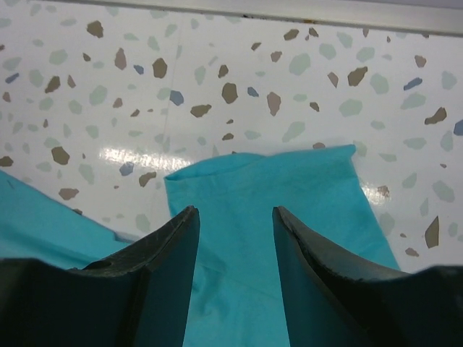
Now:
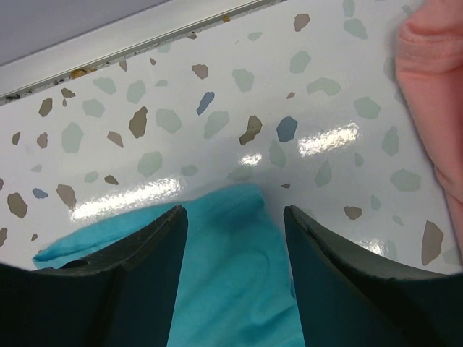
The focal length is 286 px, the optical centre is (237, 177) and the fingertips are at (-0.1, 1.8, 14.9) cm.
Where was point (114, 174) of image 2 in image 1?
[319, 103]
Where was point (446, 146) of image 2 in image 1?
out of view
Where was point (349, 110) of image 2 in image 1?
out of view
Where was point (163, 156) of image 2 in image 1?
[363, 107]
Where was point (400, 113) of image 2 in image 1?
out of view
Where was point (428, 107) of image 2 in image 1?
out of view
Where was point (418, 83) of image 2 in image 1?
out of view
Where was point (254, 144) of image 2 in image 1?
[434, 127]
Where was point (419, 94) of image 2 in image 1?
out of view
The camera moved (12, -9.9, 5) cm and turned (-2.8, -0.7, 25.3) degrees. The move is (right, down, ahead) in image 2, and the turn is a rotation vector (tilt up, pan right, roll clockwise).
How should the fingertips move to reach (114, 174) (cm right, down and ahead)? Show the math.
Match in image 1: (319, 103)
Lens distortion: small
Without the rotation = (319, 103) rotated by (2.8, 0.7, -25.3) degrees = (281, 59)
Shift in x = 281 − 114 = 167 px
Pixels from centre = 281 − 237 = 44 px
Depth = (focal length × move right − pixels from centre × move ahead) ÷ shift = (286 × 12 − 44 × 5) ÷ 167 = (3432 − 220) ÷ 167 = 3212 ÷ 167 = 19.2 cm
Right of the camera = (x − centre x) × depth ÷ focal length = (114 − 237) × 19.2 ÷ 286 = -8.3 cm
Down from the camera = (y − centre y) × depth ÷ focal length = (174 − 177) × 19.2 ÷ 286 = -0.2 cm
From the fingertips = (right, down, depth) − fingertips = (-8.3, -0.2, 19.2) − (-0.1, 1.8, 14.9) = (-8.2, -2.0, 4.3) cm
Would closing now pinch that exact spot? no
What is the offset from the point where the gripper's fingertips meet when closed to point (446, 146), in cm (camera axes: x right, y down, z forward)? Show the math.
Match in image 1: out of view, so can't triangulate
Depth by eye ≈ 15.6 cm
Right of the camera ≈ 11.6 cm
Down from the camera ≈ -1.8 cm
From the fingertips = (right, down, depth) − fingertips = (11.6, -1.8, 15.6) − (-0.1, 1.8, 14.9) = (11.7, -3.6, 0.7) cm
Would closing now pinch that exact spot? no
